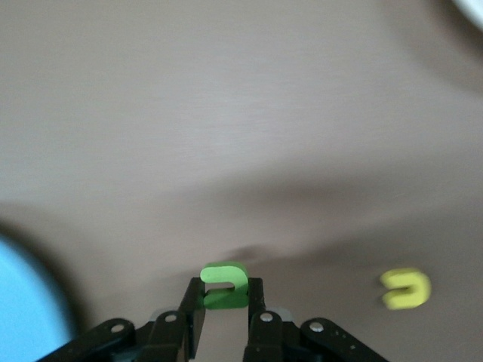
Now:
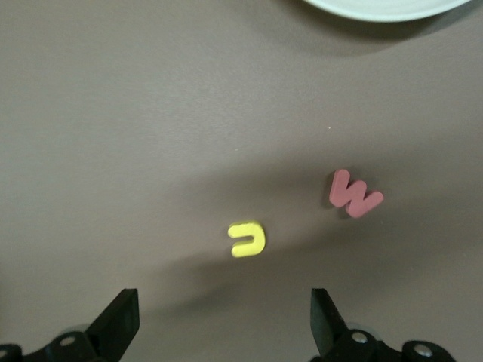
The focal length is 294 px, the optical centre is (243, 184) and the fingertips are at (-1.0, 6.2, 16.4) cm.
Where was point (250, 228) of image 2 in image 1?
[412, 278]
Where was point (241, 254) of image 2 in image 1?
[395, 306]
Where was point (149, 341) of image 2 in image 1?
out of view
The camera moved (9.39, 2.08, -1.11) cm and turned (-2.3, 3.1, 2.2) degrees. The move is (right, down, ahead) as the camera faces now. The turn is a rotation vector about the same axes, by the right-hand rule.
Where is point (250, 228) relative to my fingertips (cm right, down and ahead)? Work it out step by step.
Same point in image 1: (412, 278)
Lens distortion: small
Without the rotation = (412, 278) rotated by (2.3, -3.1, -2.2) degrees = (393, 257)
Shift in x = 393 - 250 = 143 px
Pixels from centre = 393 - 243 = 150 px
Depth = (focal length · move right - pixels from centre · move ahead) / shift = (294 · 9.39 - 150 · (-1.11)) / 143 = (2760.66 - (-166.5)) / 143 = 2927.16 / 143 = 20.5 cm
Right of the camera = (x - centre x) · depth / focal length = (250 - 243) · 20.5 / 294 = 0.5 cm
Down from the camera = (y - centre y) · depth / focal length = (228 - 184) · 20.5 / 294 = 3.1 cm
From the fingertips = (right, down, depth) - fingertips = (0.5, 3.1, 20.5) - (-1.0, 6.2, 16.4) = (1.5, -3.1, 4.1) cm
Is that point where the fingertips would close? no
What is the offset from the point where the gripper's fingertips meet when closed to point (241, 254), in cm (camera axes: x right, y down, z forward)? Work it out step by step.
Same point in image 1: (395, 306)
Lens distortion: small
Without the rotation = (395, 306) rotated by (2.3, -3.1, -2.2) degrees = (377, 284)
Shift in x = 377 - 241 = 136 px
Pixels from centre = 377 - 243 = 134 px
Depth = (focal length · move right - pixels from centre · move ahead) / shift = (294 · 9.39 - 134 · (-1.11)) / 136 = (2760.66 - (-148.74)) / 136 = 2909.4 / 136 = 21.4 cm
Right of the camera = (x - centre x) · depth / focal length = (241 - 243) · 21.4 / 294 = -0.1 cm
Down from the camera = (y - centre y) · depth / focal length = (254 - 184) · 21.4 / 294 = 5.1 cm
From the fingertips = (right, down, depth) - fingertips = (-0.1, 5.1, 21.4) - (-1.0, 6.2, 16.4) = (0.9, -1.1, 5.0) cm
Is that point where the fingertips would close? no
